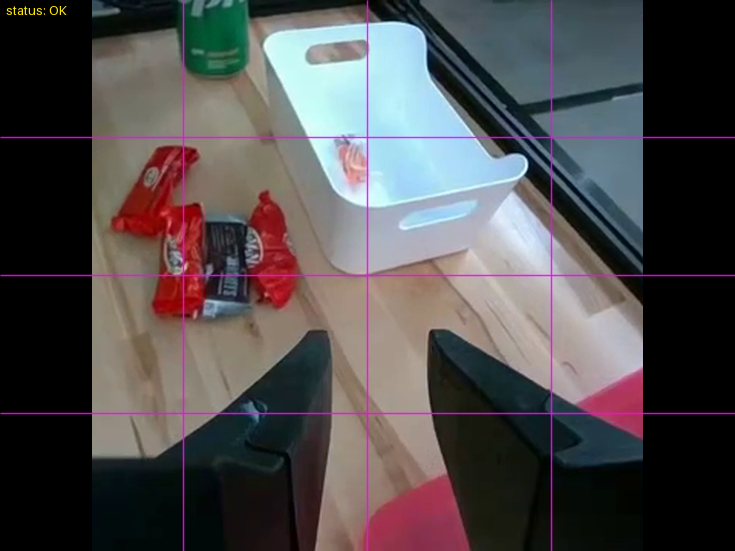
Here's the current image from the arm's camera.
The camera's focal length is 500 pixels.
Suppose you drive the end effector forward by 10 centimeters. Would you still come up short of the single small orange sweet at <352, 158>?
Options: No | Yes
Yes
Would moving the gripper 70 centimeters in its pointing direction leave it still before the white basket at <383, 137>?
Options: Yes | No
No
